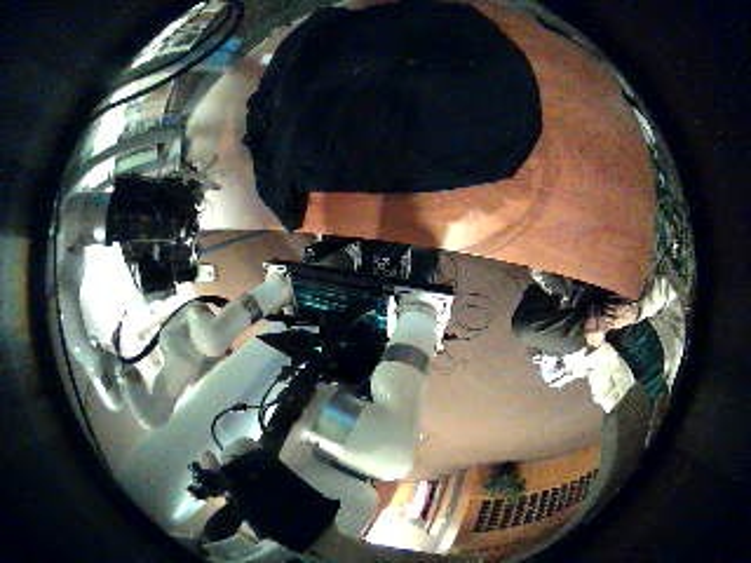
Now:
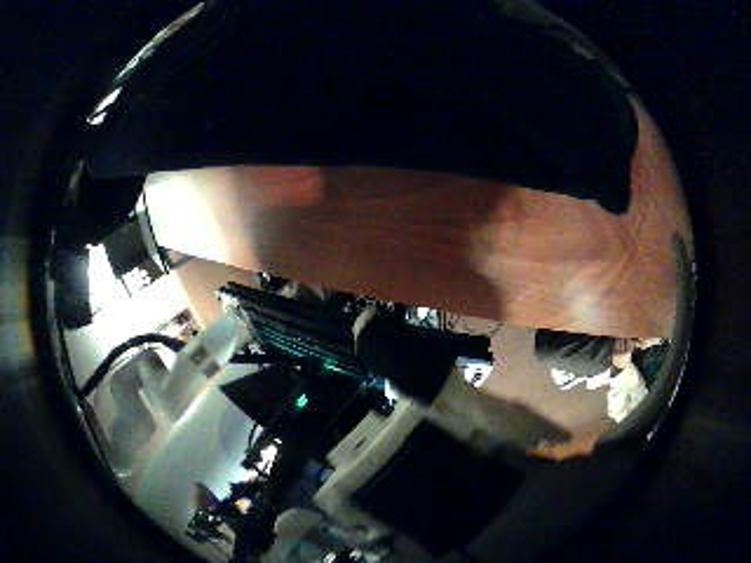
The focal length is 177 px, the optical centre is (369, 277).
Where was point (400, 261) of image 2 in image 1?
[399, 223]
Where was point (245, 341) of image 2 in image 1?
[284, 301]
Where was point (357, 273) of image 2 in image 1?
[383, 229]
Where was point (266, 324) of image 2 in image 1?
[303, 286]
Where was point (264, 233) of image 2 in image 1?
[339, 213]
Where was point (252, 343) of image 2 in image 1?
[287, 306]
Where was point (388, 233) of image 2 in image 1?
[395, 213]
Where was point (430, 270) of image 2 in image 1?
[410, 226]
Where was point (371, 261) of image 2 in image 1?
[389, 224]
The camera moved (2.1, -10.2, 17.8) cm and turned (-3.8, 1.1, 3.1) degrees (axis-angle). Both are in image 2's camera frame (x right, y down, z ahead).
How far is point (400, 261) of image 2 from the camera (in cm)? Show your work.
Same point in image 1: (399, 223)
Lens distortion: small
Without the rotation = (399, 223) rotated by (3.8, -1.1, -3.1) degrees = (393, 209)
Parallax in y = 209 - 261 = -52 px
Pixels from centre = 209 - 277 = -68 px
Depth = (focal length * move down - pixels from centre * move ahead) / parallax = (177 * (-10.2) - (-68) * 17.8) / (-52) = (-1805.4 - (-1210.4)) / (-52) = -595 / (-52) = 11.4 cm
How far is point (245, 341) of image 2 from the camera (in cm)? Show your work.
Same point in image 1: (284, 301)
Lens distortion: too large to triangulate
Depth by eye: about 36.9 cm
